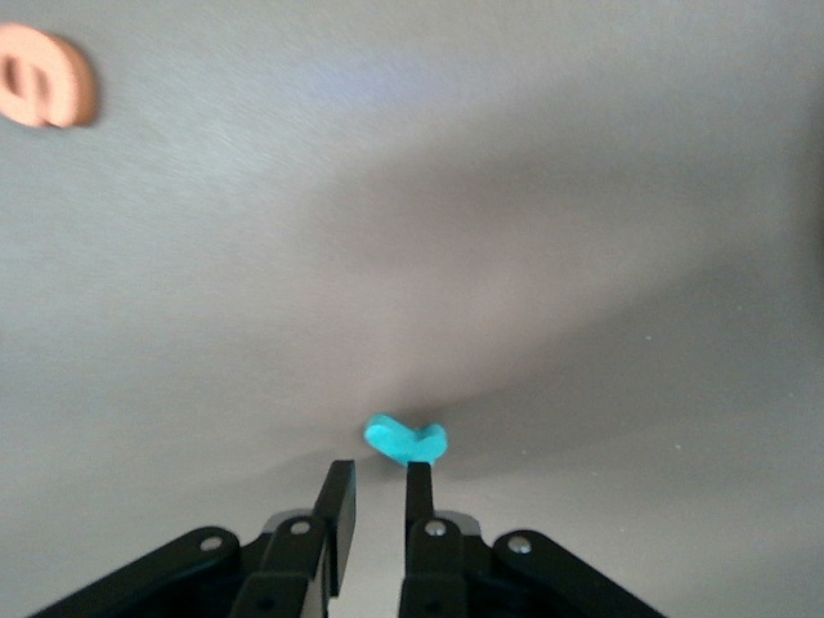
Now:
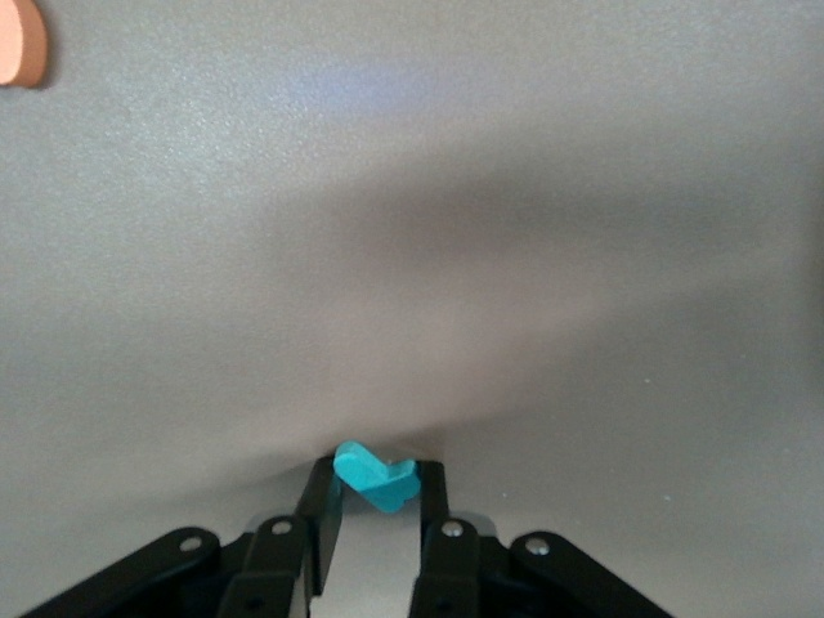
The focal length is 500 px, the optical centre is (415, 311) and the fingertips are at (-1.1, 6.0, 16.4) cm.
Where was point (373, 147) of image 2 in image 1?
[376, 146]
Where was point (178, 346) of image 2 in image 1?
[222, 338]
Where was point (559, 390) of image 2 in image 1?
[568, 353]
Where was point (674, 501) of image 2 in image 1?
[684, 449]
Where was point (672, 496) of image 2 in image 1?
[682, 444]
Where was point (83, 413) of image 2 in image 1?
[145, 403]
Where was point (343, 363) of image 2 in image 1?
[368, 343]
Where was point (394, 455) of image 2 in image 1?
[421, 421]
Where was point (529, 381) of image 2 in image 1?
[540, 347]
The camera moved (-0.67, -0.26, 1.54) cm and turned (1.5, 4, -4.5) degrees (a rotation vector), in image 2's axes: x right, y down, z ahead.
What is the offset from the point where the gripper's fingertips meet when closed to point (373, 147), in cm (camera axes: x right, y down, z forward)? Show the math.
Match in image 1: (376, 146)
Lens distortion: small
With the camera's turn undone = (376, 146) rotated by (-1.5, -4, 4.5) degrees = (354, 155)
Disparity in x = 354 - 373 = -19 px
Pixels from centre = 354 - 415 = -61 px
Depth = (focal length · move right - pixels from centre · move ahead) / disparity = (500 · (-0.67) - (-61) · 1.54) / (-19) = (-335 - (-93.94)) / (-19) = -241.06 / (-19) = 12.7 cm
Right of the camera = (x - centre x) · depth / focal length = (373 - 415) · 12.7 / 500 = -1.1 cm
Down from the camera = (y - centre y) · depth / focal length = (147 - 311) · 12.7 / 500 = -4.2 cm
Offset = (right, down, depth) - fingertips = (-1.1, -4.2, 12.7) - (-1.1, 6.0, 16.4) = (0.0, -10.2, -3.7) cm
Between the fingers? no
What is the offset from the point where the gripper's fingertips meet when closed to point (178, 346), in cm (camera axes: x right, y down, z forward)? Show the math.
Match in image 1: (222, 338)
Lens distortion: small
With the camera's turn undone = (222, 338) rotated by (-1.5, -4, 4.5) degrees = (178, 335)
Disparity in y = 335 - 346 = -11 px
Pixels from centre = 335 - 311 = 24 px
Depth = (focal length · move down - pixels from centre · move ahead) / disparity = (500 · (-0.26) - 24 · 1.54) / (-11) = (-130 - 36.96) / (-11) = -166.96 / (-11) = 15.2 cm
Right of the camera = (x - centre x) · depth / focal length = (178 - 415) · 15.2 / 500 = -7.2 cm
Down from the camera = (y - centre y) · depth / focal length = (346 - 311) · 15.2 / 500 = 1.1 cm
Offset = (right, down, depth) - fingertips = (-7.2, 1.1, 15.2) - (-1.1, 6.0, 16.4) = (-6.1, -4.9, -1.2) cm
Between the fingers? no
